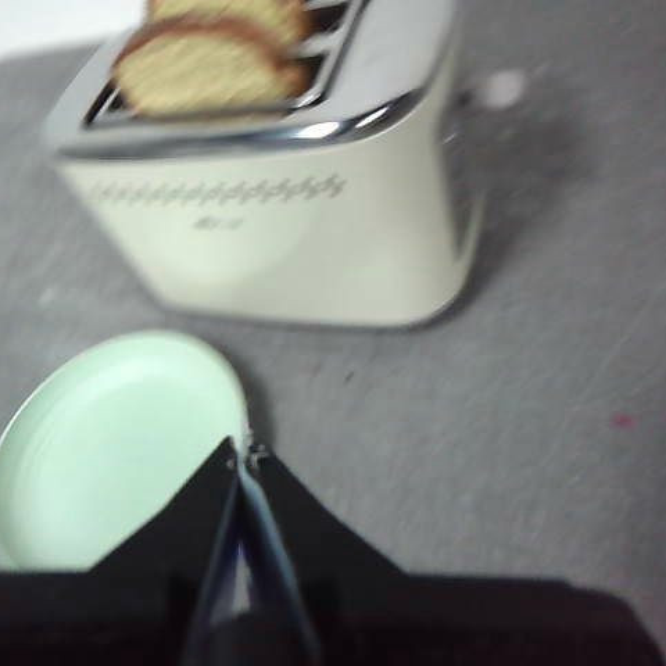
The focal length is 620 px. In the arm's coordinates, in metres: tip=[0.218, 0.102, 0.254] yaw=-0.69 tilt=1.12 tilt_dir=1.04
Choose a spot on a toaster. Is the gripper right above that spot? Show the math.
Toaster: at (325, 208)
Where the gripper would land: below the picture
Offset right in the picture ≈ 0.013 m
Offset up in the picture ≈ 0.205 m
Picture right, in the arm's axes = (cos(yaw), sin(yaw)) = (cos(-0.69), sin(-0.69)) = (0.771, -0.637)
Picture up, in the arm's axes = (-sin(yaw), cos(yaw)) = (0.637, 0.771)
Move = offset right × picture right + offset up × picture up = 0.013 × (0.771, -0.637) + 0.205 × (0.637, 0.771) = (0.141, 0.150) m
Target = tip + move = (0.218, 0.102) + (0.141, 0.150) = (0.359, 0.252) m
Distance to move = √(0.141² + 0.150²) = 0.206 m
Lined up (within 0.02 m)? 0.206 ≥ 0.02, so no
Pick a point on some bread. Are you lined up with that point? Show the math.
Bread: at (183, 63)
Where the gripper would land: below the picture
Offset right in the picture ≈ -0.045 m
Offset up in the picture ≈ 0.265 m
Picture right, in the arm's axes = (cos(yaw), sin(yaw)) = (cos(-0.69), sin(-0.69)) = (0.771, -0.637)
Picture up, in the arm's axes = (-sin(yaw), cos(yaw)) = (0.637, 0.771)
Move = offset right × picture right + offset up × picture up = -0.045 × (0.771, -0.637) + 0.265 × (0.637, 0.771) = (0.134, 0.233) m
Target = tip + move = (0.218, 0.102) + (0.134, 0.233) = (0.352, 0.335) m
Distance to move = √(0.134² + 0.233²) = 0.269 m
Lined up (within 0.02 m)? 0.269 ≥ 0.02, so no
